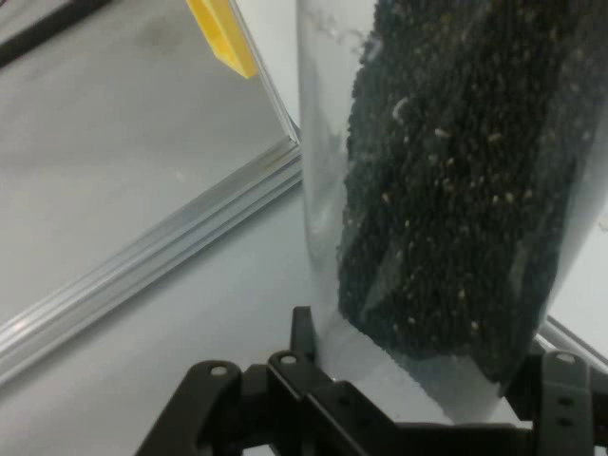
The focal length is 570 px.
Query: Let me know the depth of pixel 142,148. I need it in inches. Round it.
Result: Maybe 48 inches.
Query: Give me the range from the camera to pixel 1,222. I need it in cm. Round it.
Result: Approximately 117 centimetres.
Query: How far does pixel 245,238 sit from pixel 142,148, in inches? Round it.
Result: About 16 inches apart.
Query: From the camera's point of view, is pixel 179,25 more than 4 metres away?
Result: No.
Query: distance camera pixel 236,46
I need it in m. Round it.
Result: Estimated at 0.89 metres.
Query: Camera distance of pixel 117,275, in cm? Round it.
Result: Roughly 93 centimetres.
